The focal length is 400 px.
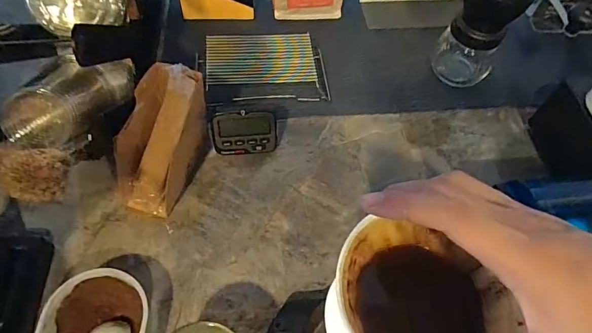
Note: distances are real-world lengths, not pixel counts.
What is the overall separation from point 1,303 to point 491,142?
625mm

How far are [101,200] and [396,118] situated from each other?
410 mm

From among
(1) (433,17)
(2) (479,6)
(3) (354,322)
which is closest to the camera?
(3) (354,322)

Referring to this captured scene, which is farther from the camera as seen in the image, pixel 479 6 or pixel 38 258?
pixel 479 6

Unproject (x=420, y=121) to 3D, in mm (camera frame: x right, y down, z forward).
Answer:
(179, -65, 581)

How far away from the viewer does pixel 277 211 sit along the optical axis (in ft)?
1.644

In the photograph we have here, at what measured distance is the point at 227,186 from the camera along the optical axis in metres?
0.515

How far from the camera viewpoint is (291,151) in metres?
0.547

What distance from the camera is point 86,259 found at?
18.18 inches

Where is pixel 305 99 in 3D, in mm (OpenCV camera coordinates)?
(14, -98, 588)

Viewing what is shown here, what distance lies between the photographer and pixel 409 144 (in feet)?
1.832

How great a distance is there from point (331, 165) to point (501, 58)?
0.347 metres

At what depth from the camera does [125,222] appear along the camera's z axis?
0.486 meters

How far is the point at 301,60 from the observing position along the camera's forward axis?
0.592 meters

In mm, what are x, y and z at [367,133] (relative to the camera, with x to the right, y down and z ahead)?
(101, -46, 571)

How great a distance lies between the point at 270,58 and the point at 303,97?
0.075 meters

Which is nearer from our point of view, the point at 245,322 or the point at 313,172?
the point at 245,322

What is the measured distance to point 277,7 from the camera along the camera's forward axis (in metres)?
0.677

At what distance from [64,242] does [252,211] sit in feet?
0.721

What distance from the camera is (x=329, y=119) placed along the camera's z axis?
0.581 metres

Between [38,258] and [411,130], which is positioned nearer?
[38,258]

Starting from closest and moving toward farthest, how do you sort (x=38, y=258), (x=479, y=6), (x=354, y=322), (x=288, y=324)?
(x=354, y=322) → (x=288, y=324) → (x=38, y=258) → (x=479, y=6)

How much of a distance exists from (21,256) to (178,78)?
258 millimetres
